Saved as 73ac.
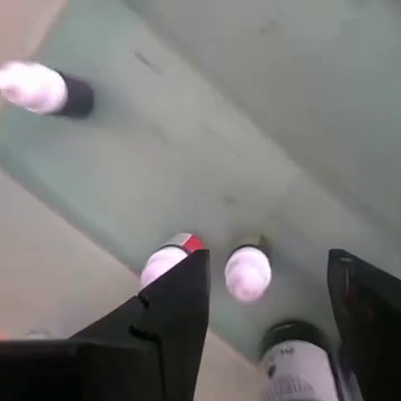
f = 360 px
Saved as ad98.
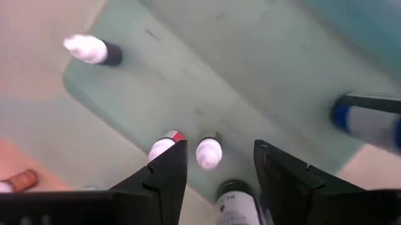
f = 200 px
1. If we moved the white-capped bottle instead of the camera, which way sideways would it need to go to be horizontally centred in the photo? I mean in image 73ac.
Right.
